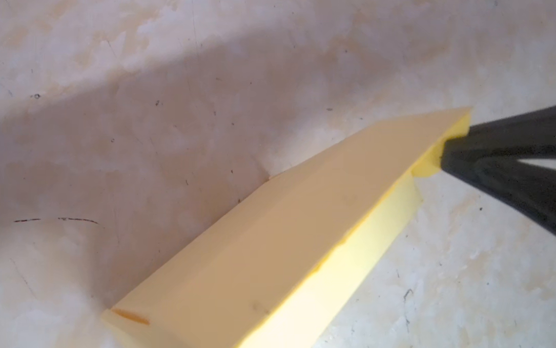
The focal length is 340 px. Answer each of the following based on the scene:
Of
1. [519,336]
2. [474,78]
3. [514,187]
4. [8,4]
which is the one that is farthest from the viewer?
[474,78]

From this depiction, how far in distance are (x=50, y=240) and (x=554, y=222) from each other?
253 mm

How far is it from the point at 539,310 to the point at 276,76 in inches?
13.98

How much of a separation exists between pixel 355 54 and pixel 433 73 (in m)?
0.097

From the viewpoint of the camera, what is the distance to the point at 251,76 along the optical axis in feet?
0.934

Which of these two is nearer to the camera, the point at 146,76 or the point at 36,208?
the point at 36,208

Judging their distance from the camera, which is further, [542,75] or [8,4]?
[542,75]

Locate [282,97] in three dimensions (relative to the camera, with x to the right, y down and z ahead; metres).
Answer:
(0.001, -0.057, 0.296)

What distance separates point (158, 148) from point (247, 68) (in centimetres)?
9.8

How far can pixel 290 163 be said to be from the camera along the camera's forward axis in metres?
0.287

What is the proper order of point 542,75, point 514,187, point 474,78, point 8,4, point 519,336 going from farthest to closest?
point 542,75 > point 474,78 > point 519,336 > point 8,4 > point 514,187

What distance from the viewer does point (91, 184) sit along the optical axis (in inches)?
8.03

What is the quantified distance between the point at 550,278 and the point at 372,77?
0.286 meters

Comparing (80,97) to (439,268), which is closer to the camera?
(80,97)

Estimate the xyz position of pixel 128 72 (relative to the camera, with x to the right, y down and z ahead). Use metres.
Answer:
(-0.105, -0.067, 0.233)

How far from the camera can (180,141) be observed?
242mm

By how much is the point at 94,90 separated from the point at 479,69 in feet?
1.318

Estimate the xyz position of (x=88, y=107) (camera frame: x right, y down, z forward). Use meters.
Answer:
(-0.125, -0.042, 0.213)

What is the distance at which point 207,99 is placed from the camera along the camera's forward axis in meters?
0.260

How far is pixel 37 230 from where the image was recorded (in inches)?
7.16

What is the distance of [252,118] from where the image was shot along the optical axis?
0.277 m

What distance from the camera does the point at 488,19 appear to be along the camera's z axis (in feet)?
1.524

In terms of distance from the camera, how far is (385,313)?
30.5 cm
